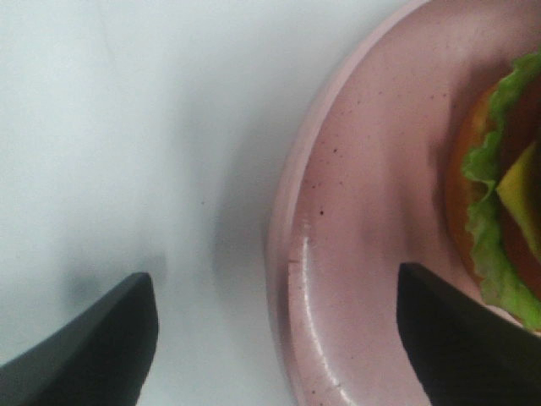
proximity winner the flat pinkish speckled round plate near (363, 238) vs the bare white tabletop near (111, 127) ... bare white tabletop
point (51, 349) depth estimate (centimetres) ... 7.9
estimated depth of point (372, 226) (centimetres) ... 16.5
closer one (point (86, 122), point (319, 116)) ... point (86, 122)
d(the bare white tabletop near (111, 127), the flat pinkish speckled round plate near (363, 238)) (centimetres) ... 9.9
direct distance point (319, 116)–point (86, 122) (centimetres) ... 7.7
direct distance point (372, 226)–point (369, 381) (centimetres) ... 6.0
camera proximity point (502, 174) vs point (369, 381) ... point (502, 174)
